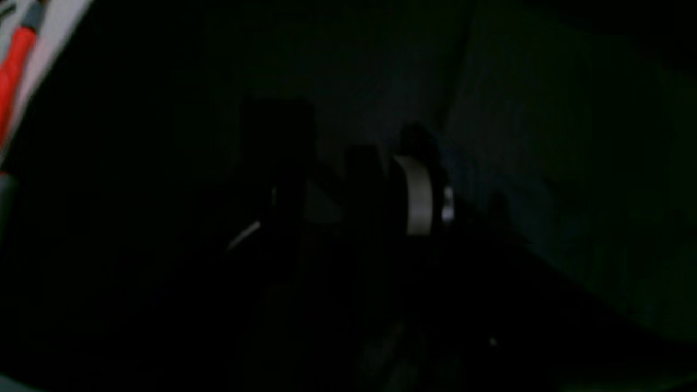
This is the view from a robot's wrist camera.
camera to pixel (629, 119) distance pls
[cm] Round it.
18 centimeters.
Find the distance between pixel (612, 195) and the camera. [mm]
176 millimeters.
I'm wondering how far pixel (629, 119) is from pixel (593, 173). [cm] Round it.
4 centimeters.
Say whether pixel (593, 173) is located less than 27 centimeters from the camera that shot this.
Yes.
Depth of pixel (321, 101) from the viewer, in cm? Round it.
16 centimeters.
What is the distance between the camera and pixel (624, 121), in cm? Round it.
18 centimeters.
